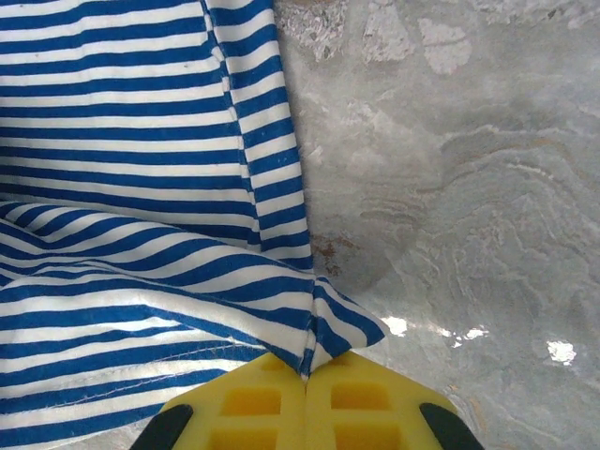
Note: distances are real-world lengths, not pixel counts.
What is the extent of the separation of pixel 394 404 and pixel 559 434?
0.265 ft

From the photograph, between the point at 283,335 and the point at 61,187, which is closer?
the point at 283,335

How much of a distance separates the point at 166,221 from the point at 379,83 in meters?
0.090

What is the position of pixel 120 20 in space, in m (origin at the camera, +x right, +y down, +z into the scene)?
(-0.066, -0.075, 0.133)

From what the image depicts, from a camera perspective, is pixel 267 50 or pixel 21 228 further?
pixel 21 228

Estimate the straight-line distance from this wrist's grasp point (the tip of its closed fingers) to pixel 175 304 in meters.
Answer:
0.039

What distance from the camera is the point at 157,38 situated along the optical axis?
0.424ft

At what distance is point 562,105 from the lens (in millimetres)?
92

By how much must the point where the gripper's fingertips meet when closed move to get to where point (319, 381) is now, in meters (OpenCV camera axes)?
(0.002, -0.005, -0.021)

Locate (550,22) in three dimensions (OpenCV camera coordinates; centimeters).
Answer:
(6.2, -5.0, 9.0)

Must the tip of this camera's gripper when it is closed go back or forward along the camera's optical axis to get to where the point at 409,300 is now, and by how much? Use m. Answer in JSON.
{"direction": "forward", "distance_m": 0.025}

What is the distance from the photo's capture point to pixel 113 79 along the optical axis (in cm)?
13.7

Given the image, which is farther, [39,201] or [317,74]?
[39,201]

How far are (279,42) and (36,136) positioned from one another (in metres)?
0.112

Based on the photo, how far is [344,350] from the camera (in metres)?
0.086

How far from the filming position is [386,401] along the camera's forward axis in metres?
0.068

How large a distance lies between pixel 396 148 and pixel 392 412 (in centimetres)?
7.4

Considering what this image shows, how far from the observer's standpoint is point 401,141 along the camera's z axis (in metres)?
0.109

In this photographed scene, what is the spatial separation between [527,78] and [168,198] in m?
0.120

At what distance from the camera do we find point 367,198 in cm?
11.7

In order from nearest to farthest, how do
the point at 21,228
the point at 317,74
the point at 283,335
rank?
1. the point at 283,335
2. the point at 317,74
3. the point at 21,228

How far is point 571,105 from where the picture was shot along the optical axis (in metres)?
0.091

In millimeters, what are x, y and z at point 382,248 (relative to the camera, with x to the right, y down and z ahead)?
(26, 8, 118)

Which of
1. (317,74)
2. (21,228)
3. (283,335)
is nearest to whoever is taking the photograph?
(283,335)

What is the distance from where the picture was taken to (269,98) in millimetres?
120

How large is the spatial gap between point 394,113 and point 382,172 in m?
0.018

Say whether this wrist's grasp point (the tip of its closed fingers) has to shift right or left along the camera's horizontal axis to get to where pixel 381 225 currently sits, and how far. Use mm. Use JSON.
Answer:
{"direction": "right", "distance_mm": 24}
